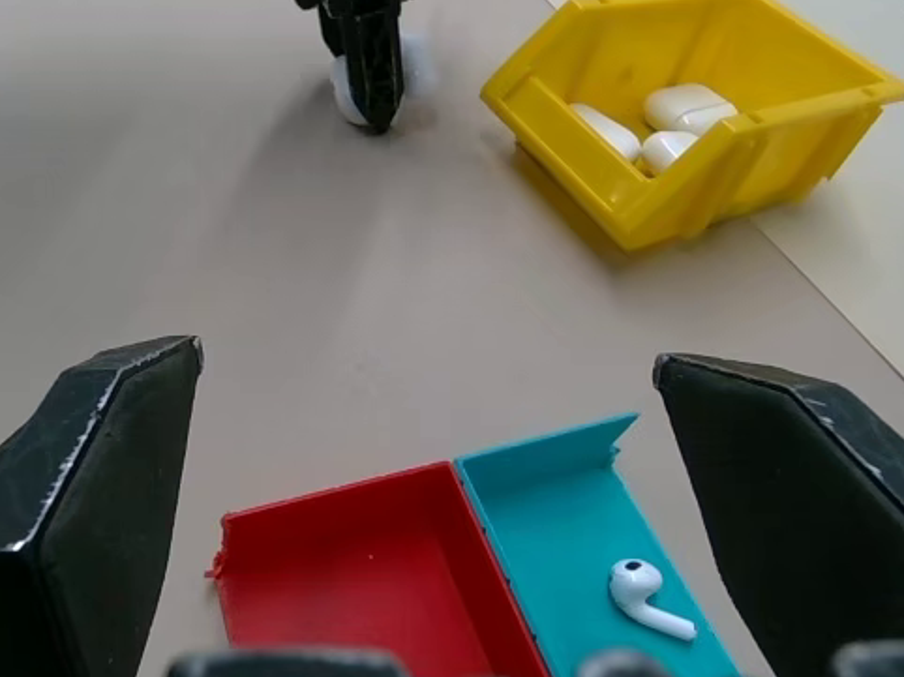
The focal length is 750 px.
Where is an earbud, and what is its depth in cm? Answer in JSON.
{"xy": [634, 576], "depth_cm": 23.0}
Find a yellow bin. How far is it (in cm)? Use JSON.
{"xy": [754, 164], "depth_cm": 33.5}
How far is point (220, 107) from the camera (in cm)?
38.9
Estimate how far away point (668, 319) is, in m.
0.33
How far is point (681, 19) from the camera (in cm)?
41.2
